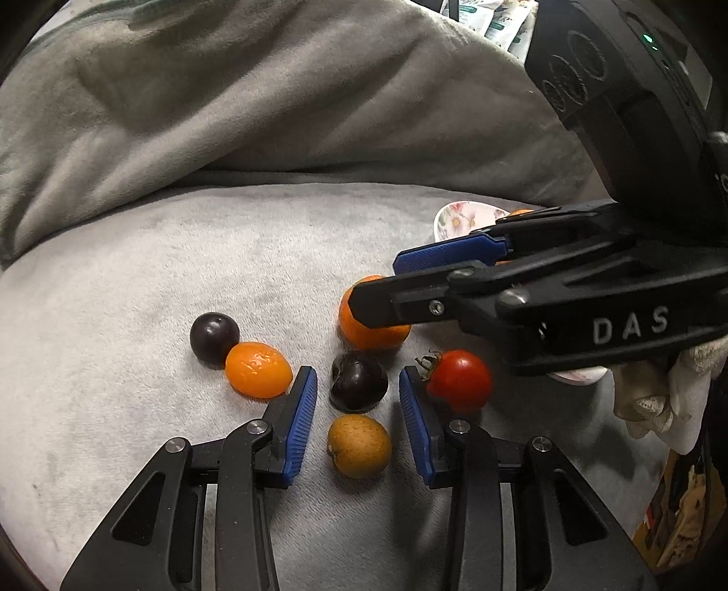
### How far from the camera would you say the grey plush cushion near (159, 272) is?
13.7 cm

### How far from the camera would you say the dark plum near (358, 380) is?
11.3 cm

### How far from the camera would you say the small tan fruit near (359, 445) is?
9.4 cm

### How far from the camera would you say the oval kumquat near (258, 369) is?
10.4 cm

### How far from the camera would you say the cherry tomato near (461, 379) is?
11.8 cm

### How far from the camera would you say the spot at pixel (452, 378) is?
11.9 cm

